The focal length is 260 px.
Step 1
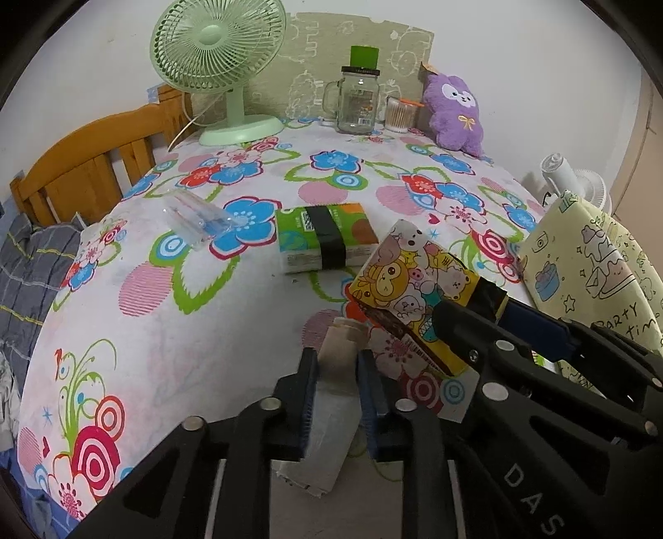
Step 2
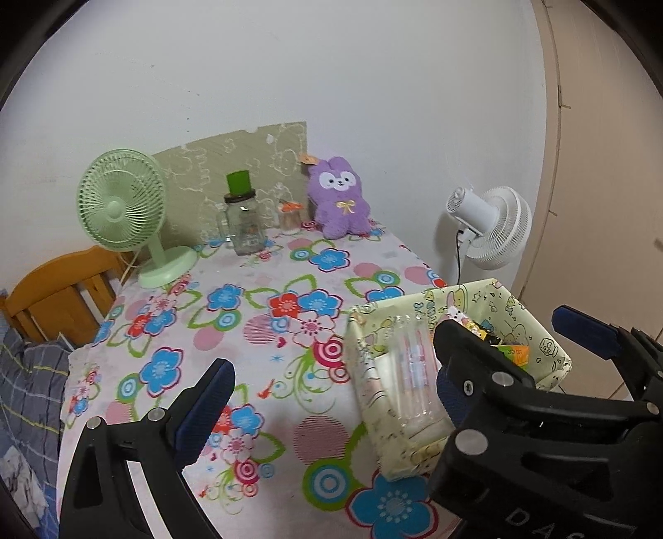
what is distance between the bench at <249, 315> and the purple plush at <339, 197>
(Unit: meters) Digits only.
0.342

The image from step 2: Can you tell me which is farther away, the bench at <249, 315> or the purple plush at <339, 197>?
purple plush

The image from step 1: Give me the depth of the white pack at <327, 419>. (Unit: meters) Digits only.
0.111

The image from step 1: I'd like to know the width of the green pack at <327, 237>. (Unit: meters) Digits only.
0.070

